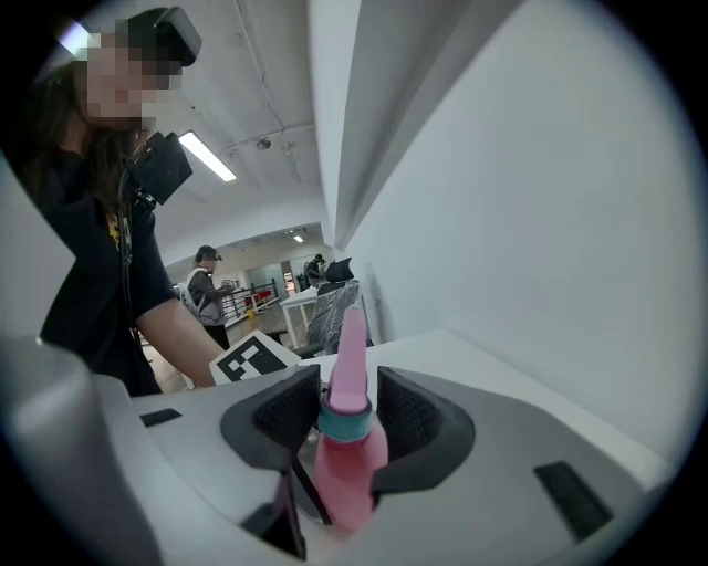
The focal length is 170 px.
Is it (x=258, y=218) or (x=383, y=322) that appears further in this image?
(x=258, y=218)

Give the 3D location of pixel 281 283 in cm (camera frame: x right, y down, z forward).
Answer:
(-186.6, -2.1, 434.7)

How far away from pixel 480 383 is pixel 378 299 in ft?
3.316

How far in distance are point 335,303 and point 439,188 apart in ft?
3.131

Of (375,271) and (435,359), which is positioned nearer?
(435,359)

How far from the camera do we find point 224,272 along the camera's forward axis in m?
4.079

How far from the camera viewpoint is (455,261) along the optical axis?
366 millimetres

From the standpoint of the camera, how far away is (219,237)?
10.385 feet

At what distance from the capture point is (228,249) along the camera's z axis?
13.104 feet

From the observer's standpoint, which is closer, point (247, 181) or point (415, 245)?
point (415, 245)

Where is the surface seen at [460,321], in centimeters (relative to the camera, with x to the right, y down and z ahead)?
(28.9, 9.7, 38.7)

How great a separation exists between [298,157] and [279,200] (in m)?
1.136

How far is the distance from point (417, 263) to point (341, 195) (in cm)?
72.3

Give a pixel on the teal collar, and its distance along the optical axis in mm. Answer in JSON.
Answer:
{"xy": [345, 422], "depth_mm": 75}

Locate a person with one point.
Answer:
[205,289]

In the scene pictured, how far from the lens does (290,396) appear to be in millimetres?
69

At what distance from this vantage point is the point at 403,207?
0.549 meters

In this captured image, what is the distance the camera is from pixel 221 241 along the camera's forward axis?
10.473 ft

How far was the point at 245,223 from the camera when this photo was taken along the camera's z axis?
3208 millimetres
